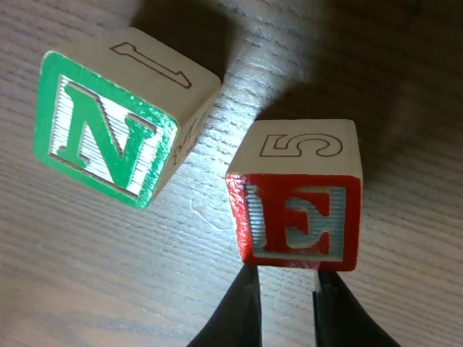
Which direction, left or right, aligns the end effector with the cube at (128, 94)?
Left.

depth from camera for the cube at (128, 94)
Measure in mm. Roughly is fine.
64 mm.

How much up-down offset separates the cube at (128, 94) from the TCP's approach line in the tool frame, in mm? Roughly is fine.
Up 58 mm.

